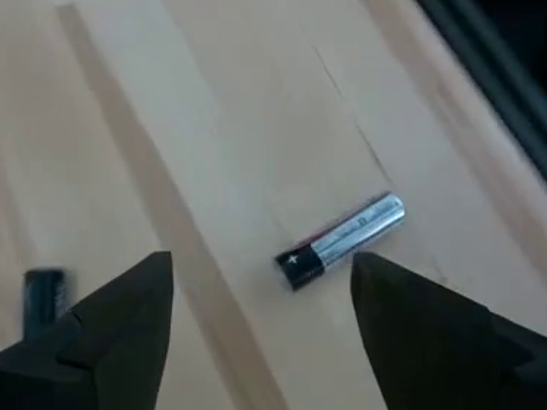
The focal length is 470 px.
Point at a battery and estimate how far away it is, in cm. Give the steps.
Position in the image: (342, 240)
Endpoints: (283, 275), (403, 203)
Size in pixels = √((403 - 283)² + (275 - 203)²) = 140 px
Physical size ≈ 5.0 cm
Depth = focal length × physical size / size in pixels = 470 × 5.0 / 140 = 16.8 cm
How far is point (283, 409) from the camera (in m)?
0.157
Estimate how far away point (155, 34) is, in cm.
19.6
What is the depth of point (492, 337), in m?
0.065
